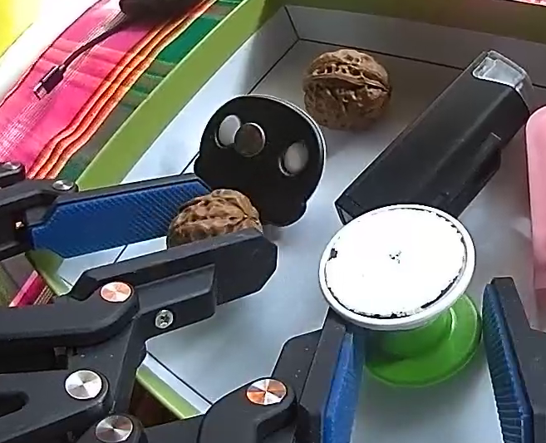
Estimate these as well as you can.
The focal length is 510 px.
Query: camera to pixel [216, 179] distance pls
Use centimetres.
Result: 17.0cm or so.
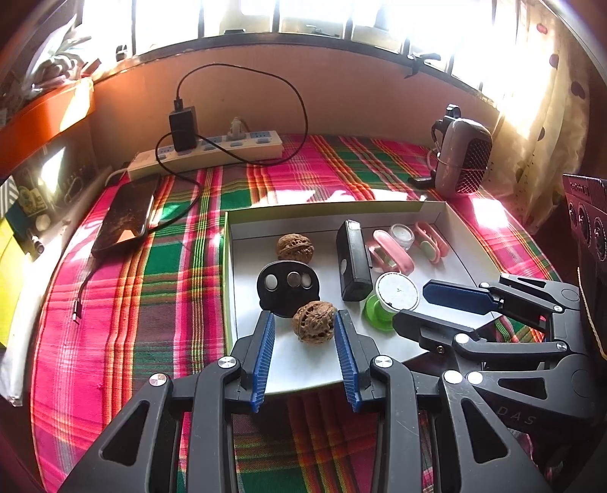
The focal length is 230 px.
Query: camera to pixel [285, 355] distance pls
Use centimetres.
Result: 14.7cm or so.
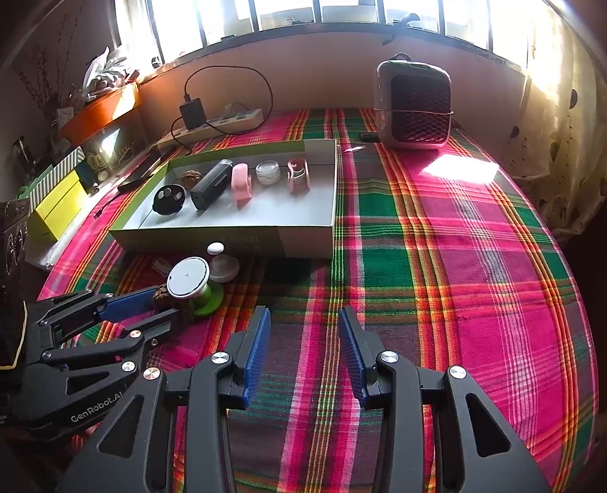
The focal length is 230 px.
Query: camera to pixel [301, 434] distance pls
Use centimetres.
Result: 10.2cm or so.
